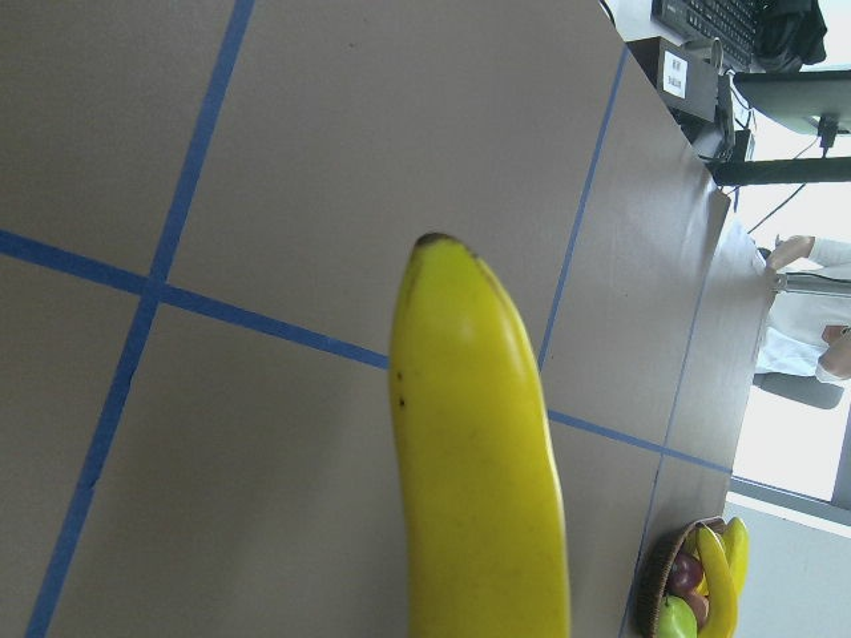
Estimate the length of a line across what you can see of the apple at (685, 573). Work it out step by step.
Actual size: about 6.2 cm
Edges: (675, 595), (694, 557)
Apparent size = sqrt((694 - 675)^2 + (595 - 557)^2) = 42 px
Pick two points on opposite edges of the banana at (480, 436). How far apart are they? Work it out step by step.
Actual size: about 3.6 cm
Edges: (395, 444), (548, 431)
Apparent size = sqrt((548 - 395)^2 + (444 - 431)^2) = 154 px
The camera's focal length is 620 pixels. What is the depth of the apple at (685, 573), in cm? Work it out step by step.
Depth = focal length * actual size / apparent size = 620 * 6.2 / 42 = 91.5 cm
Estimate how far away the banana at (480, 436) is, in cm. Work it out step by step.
Depth = focal length * actual size / apparent size = 620 * 3.6 / 154 = 14.5 cm
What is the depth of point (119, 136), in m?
0.30
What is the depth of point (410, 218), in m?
0.45
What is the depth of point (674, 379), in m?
0.89
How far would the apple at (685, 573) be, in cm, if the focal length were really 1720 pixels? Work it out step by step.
Depth = focal length * actual size / apparent size = 1720 * 6.2 / 42 = 253.9 cm
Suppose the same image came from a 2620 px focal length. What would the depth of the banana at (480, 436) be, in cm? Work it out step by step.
Depth = focal length * actual size / apparent size = 2620 * 3.6 / 154 = 61.2 cm
